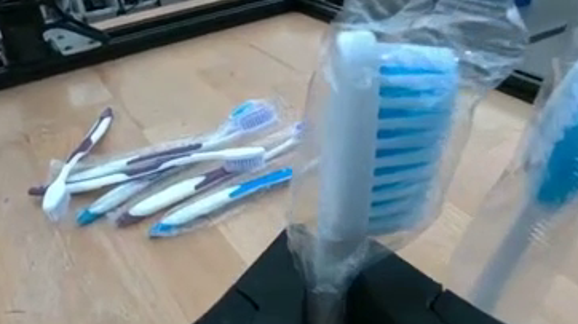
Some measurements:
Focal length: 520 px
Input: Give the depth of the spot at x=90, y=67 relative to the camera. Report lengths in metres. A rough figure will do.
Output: The spot at x=90, y=67 sits about 0.62m away.
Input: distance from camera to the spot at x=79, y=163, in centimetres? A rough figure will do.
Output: 41cm.
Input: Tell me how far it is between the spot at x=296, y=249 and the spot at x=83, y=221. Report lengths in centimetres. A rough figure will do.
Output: Roughly 31cm in a straight line.
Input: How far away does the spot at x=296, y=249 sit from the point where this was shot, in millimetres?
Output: The depth is 88mm.
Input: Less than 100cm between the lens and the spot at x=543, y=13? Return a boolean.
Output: False
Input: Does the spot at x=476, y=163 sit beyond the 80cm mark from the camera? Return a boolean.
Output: False
